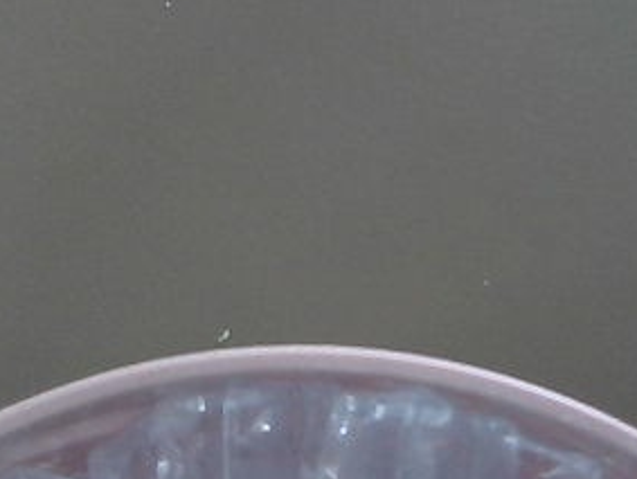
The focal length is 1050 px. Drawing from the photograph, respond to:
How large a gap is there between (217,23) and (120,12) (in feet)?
0.077

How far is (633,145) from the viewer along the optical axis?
0.244 meters

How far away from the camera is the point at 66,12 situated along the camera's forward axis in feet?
0.814

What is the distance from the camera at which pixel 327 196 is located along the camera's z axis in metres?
0.245

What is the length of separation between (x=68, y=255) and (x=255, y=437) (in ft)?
0.323

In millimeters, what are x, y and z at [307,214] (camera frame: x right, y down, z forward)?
(-3, -6, 245)

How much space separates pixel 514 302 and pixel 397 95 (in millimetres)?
55

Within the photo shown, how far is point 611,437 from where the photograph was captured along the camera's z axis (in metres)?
0.147

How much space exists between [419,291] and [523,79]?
0.056 metres

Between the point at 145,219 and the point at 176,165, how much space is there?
1.4cm

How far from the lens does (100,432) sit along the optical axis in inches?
6.59

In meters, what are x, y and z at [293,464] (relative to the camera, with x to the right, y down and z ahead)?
(-0.004, 0.034, 0.165)

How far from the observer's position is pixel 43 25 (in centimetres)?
24.8

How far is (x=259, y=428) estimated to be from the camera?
6.42 inches

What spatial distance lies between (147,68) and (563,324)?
0.114 metres

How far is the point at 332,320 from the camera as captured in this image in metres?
0.244

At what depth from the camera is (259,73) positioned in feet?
0.809

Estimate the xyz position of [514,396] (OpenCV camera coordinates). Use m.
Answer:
(0.027, 0.021, 0.146)
